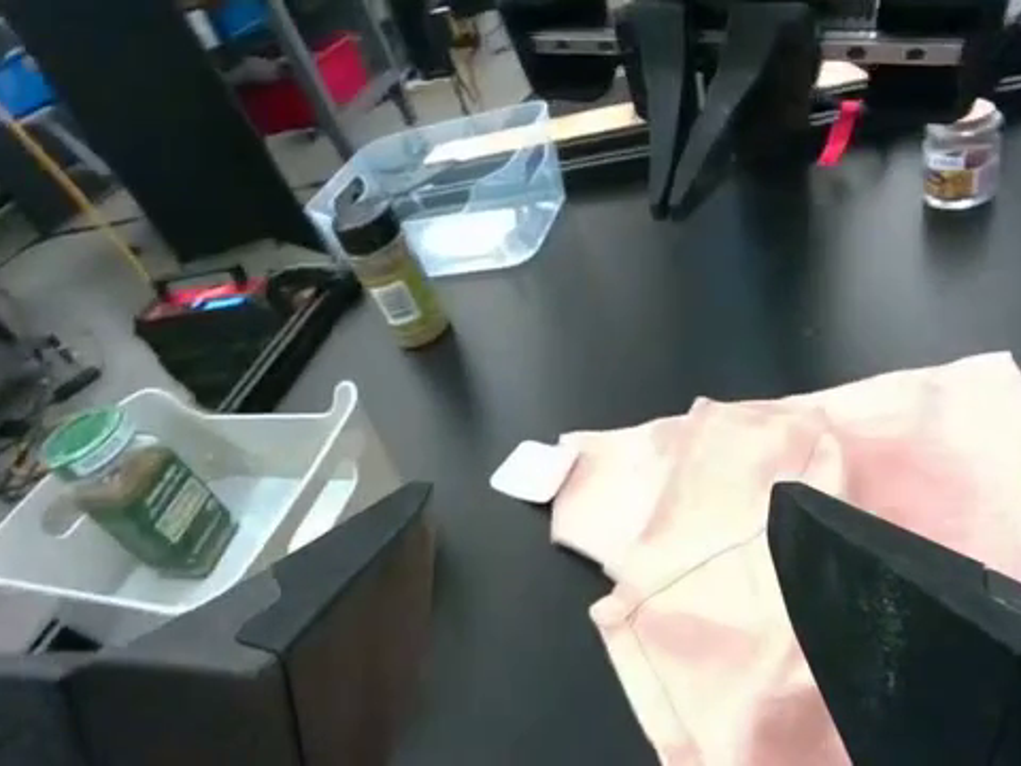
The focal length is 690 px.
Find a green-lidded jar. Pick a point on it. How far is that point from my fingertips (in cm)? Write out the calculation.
Where the fingertips would meet: at (605, 509), depth: about 11.0 cm
Green-lidded jar: at (141, 492), depth: about 36.5 cm
Forward = object depth - fingertip depth = 36.5 - 11.0 = 25.5 cm
Right of the fingertips: about -22.4 cm
Down from the fingertips: about 3.6 cm
Distance = sqrt(forward^2 + right^2 + down^2) = sqrt(25.5^2 + (-22.4)^2 + 3.6^2) = 34.1 cm
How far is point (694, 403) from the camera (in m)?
0.356
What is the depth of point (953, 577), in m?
0.071
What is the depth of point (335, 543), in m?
0.082
